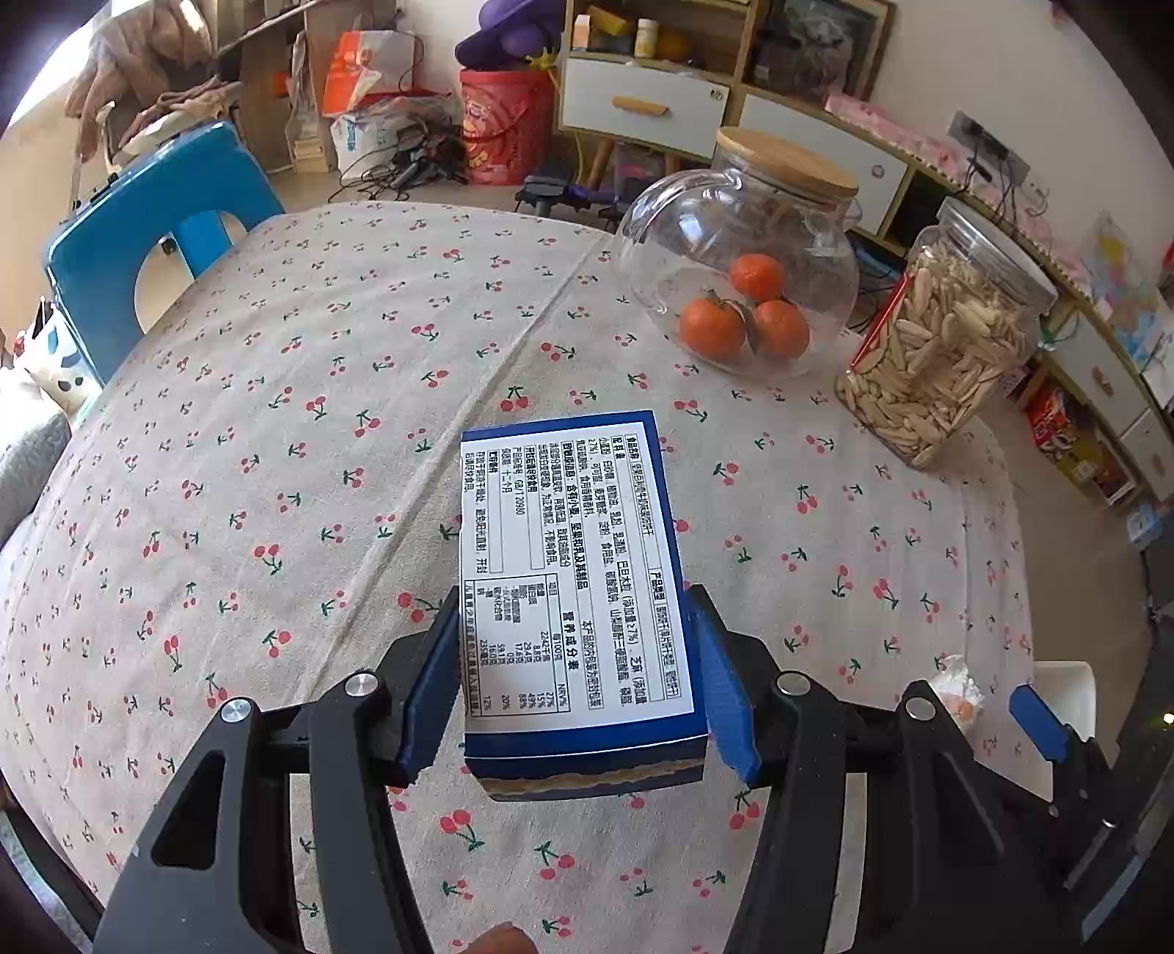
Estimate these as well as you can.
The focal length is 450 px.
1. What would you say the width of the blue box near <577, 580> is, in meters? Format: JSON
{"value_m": 0.054}
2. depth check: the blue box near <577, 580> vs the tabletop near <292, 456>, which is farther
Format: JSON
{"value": "tabletop"}
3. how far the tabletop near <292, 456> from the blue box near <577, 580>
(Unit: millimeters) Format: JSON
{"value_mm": 177}
